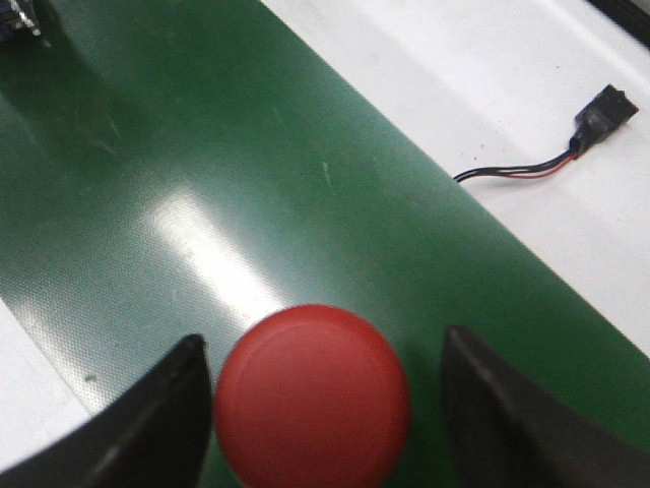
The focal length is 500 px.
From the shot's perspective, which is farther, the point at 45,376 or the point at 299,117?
the point at 45,376

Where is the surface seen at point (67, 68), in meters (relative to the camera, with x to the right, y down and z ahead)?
(-0.102, -0.066, 0.202)

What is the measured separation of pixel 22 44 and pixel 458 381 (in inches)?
8.30

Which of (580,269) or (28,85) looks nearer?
(28,85)

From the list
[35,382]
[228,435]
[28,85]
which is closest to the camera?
[228,435]

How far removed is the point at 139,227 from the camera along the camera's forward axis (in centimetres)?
18.4

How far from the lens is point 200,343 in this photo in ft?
0.36

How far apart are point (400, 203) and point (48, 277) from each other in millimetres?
130

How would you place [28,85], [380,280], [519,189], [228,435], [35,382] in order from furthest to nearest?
[519,189] → [35,382] → [28,85] → [380,280] → [228,435]

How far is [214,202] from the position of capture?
7.37 inches

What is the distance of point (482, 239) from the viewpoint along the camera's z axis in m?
0.18

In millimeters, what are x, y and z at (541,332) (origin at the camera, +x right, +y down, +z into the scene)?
(76, 35, 174)

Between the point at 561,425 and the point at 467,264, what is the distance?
10.8 cm

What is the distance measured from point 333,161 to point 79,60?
111 millimetres

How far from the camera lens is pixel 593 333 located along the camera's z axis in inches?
6.84

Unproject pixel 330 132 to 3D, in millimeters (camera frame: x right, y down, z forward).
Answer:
(3, -39, 195)

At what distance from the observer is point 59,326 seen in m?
0.17

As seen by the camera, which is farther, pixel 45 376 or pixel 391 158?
pixel 45 376

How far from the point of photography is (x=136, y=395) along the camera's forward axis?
0.286ft

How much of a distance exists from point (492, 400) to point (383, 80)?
225 millimetres

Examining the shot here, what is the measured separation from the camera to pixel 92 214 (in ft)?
0.61

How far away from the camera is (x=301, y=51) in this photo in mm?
204

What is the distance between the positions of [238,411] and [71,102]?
15.1cm
